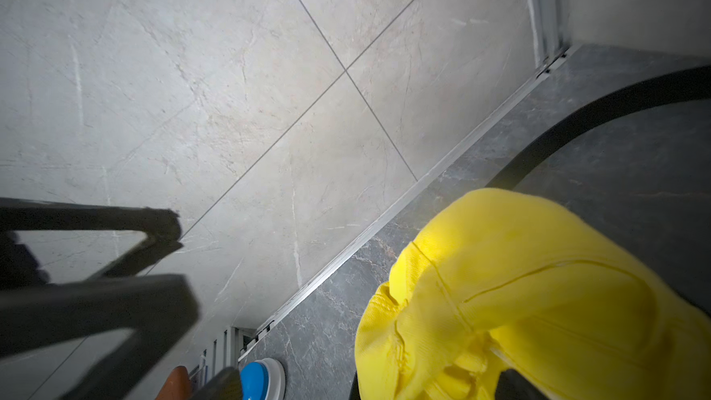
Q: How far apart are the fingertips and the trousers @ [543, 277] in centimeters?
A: Around 10.8 centimetres
